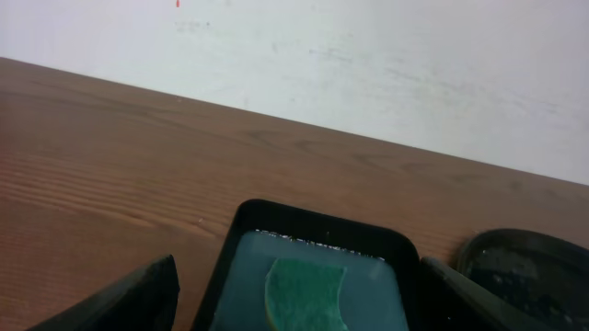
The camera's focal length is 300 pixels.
sensor-to-point (135, 202) distance - 32.2cm
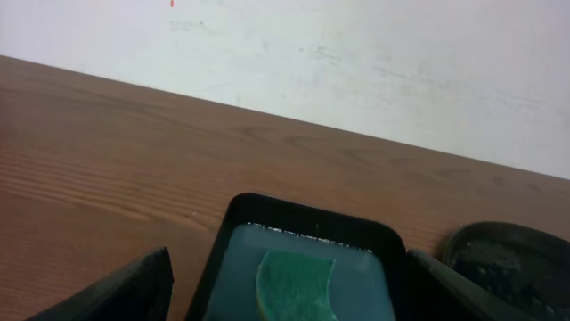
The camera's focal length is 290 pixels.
sensor-to-point (162, 145) distance - 41.8cm
